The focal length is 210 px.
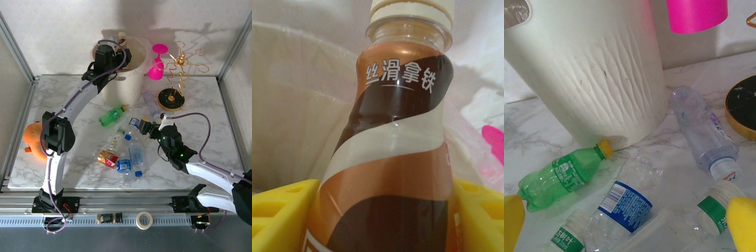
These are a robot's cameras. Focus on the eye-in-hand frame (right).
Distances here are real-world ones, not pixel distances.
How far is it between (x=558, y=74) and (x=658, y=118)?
0.630 ft

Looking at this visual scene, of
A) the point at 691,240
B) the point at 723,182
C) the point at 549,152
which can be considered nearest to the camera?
the point at 691,240

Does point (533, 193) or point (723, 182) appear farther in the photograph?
point (533, 193)

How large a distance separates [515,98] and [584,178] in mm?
555

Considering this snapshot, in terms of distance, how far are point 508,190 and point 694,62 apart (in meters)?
0.503

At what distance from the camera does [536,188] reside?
0.303 metres

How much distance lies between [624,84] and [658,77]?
81 mm

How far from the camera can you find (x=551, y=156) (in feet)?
1.422

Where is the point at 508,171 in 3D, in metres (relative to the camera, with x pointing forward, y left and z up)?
(0.447, 0.268, -0.101)

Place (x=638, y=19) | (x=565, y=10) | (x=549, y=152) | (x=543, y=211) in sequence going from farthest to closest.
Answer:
(x=549, y=152)
(x=543, y=211)
(x=638, y=19)
(x=565, y=10)

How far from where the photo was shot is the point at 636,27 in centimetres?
27.0

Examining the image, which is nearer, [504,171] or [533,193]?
[533,193]

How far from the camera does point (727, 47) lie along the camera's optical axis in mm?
474

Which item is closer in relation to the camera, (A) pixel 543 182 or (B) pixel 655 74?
(A) pixel 543 182

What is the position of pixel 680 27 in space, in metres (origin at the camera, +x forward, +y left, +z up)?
(0.299, -0.073, 0.142)

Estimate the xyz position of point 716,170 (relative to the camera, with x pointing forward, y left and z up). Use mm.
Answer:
(248, -103, -54)

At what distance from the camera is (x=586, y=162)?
1.049ft

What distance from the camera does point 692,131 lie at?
11.42 inches

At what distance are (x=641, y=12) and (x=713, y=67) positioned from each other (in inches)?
10.14

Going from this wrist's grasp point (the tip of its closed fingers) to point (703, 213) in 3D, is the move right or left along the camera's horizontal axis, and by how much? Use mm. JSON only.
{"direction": "right", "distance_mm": 77}

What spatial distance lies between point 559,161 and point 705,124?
222 millimetres

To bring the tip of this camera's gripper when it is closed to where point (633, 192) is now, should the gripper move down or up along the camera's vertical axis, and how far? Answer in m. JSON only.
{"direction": "down", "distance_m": 0.042}

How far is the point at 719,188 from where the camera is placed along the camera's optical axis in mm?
230

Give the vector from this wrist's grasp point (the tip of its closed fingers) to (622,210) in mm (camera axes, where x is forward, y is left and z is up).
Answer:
(141, 6, -60)

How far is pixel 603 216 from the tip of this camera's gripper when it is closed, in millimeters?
158

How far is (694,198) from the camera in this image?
0.270 m

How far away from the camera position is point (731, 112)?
1.073 ft
